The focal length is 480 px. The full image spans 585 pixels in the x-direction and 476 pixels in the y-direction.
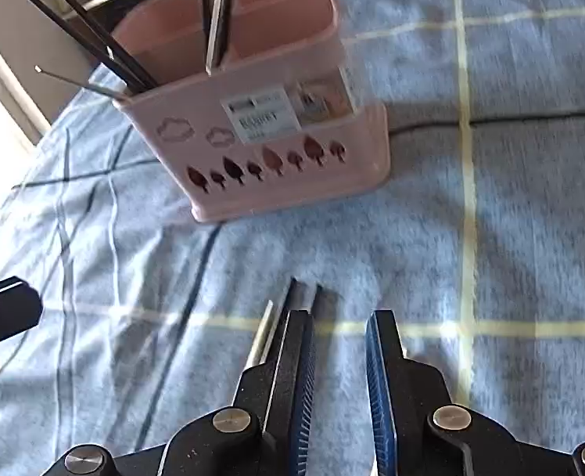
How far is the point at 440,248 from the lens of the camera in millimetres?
252

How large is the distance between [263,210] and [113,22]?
1.564 meters

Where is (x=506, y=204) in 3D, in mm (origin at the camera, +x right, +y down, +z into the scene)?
(119, -18, 250)

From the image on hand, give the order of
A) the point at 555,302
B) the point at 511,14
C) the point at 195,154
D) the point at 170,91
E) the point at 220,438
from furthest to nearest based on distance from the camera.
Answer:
the point at 511,14 → the point at 195,154 → the point at 170,91 → the point at 555,302 → the point at 220,438

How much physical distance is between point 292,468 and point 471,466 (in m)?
0.029

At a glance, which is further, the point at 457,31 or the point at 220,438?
the point at 457,31

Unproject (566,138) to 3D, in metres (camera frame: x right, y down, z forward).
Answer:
(0.172, -0.061, 0.263)

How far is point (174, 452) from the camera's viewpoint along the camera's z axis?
0.073m

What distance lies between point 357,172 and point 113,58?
0.585 ft

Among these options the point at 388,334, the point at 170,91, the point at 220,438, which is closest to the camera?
the point at 220,438

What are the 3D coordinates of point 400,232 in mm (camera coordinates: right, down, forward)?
(62, -3, 270)

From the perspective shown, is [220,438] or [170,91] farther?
[170,91]

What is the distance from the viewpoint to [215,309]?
29.0cm

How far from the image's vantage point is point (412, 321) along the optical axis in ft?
0.764

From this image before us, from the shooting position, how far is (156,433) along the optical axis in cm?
24.9

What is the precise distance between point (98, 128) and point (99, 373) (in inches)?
13.65

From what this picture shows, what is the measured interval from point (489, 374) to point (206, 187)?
221 millimetres

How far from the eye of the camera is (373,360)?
104mm

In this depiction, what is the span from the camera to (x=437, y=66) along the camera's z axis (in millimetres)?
359

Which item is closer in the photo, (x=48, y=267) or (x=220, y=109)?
(x=220, y=109)

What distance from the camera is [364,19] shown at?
46.0 cm

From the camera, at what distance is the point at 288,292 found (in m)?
0.277

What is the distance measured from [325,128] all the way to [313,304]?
0.103 meters
